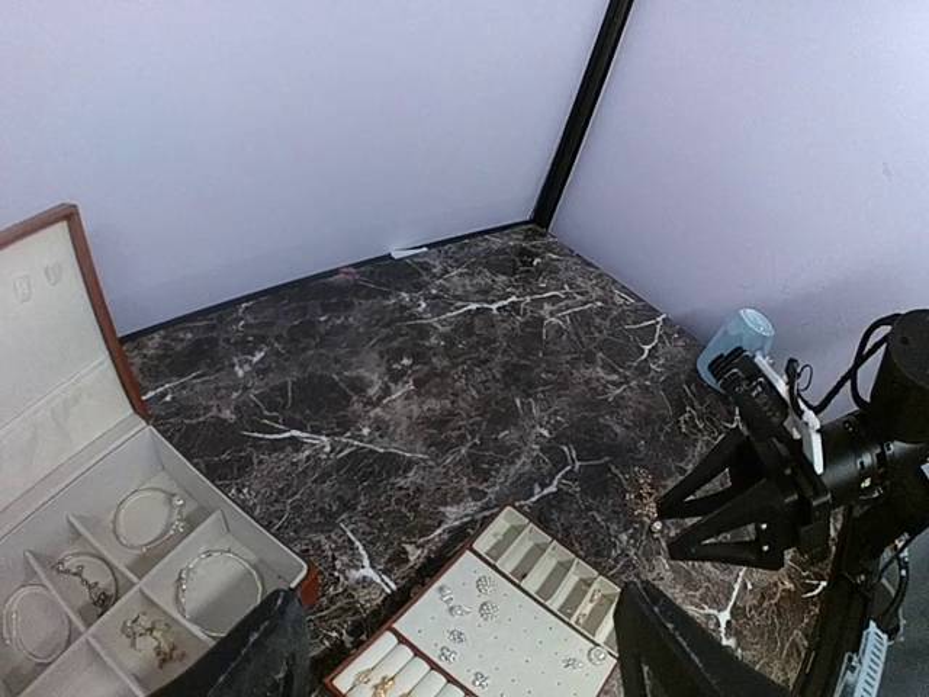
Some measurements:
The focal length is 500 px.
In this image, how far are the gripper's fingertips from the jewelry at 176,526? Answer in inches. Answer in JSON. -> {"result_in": 12.7}
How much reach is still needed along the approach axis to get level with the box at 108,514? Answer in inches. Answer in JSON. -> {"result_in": 6.6}
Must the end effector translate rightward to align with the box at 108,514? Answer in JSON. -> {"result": false}
